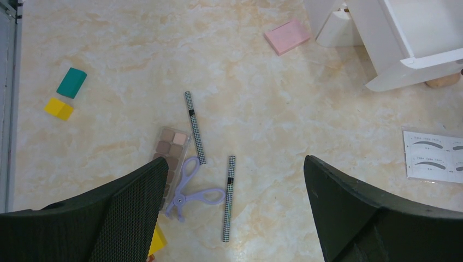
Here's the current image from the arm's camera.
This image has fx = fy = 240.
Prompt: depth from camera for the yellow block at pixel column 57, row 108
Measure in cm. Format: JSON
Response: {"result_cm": 37.1}

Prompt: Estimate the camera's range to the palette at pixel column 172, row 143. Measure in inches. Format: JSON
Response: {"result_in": 15.3}

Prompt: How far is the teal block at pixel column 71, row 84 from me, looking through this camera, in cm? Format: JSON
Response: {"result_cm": 39.6}

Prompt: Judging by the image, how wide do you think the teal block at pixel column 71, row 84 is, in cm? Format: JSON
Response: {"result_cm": 2.9}

